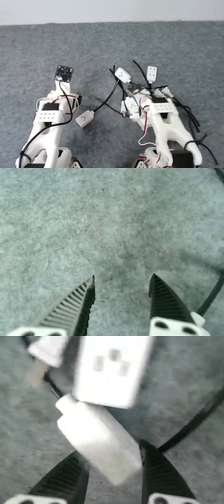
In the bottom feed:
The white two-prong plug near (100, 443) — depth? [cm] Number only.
9.4
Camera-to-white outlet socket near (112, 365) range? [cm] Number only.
7.7
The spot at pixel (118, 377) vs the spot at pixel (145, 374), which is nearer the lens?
spot at pixel (118, 377)
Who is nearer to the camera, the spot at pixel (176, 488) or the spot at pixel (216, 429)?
spot at pixel (176, 488)
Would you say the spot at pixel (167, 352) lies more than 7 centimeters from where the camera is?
Yep
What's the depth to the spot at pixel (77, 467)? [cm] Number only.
10.0
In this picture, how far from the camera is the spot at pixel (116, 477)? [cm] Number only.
10.2
